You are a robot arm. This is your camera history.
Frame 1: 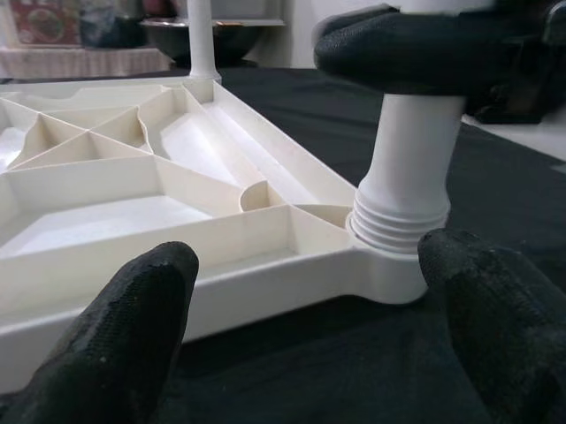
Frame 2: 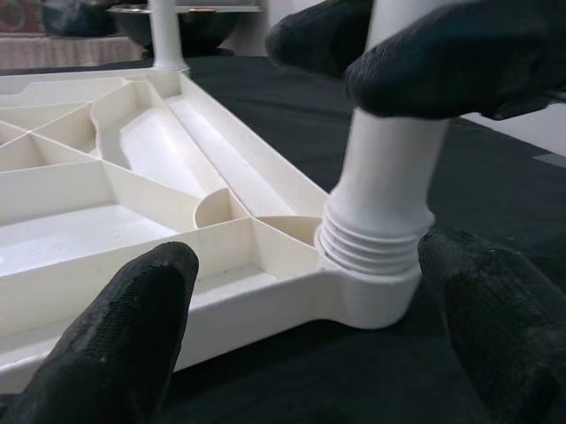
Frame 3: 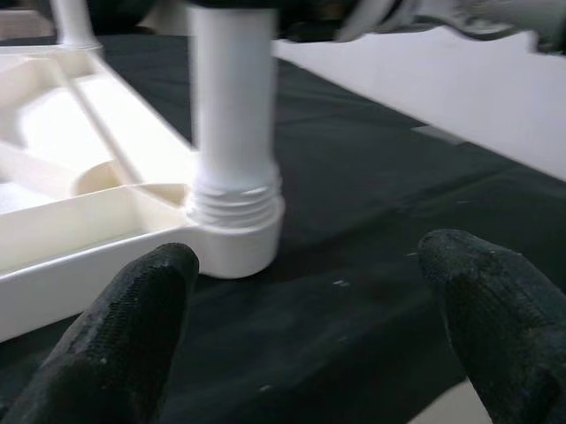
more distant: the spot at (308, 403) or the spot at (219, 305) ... the spot at (219, 305)
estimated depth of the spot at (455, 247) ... 8.5 centimeters
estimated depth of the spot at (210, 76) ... 16.0 centimeters
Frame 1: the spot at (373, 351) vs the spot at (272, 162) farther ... the spot at (272, 162)
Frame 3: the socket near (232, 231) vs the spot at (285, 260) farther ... the spot at (285, 260)
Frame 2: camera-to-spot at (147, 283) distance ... 7.3 centimeters
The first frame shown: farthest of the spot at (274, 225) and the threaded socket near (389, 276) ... the spot at (274, 225)
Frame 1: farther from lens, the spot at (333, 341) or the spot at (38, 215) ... the spot at (38, 215)
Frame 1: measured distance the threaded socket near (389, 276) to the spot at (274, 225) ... 7.6 centimeters
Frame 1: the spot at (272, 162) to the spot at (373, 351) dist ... 21.3 centimeters
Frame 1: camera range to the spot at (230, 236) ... 22.1 centimeters
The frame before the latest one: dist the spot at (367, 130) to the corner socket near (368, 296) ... 8.1 centimeters
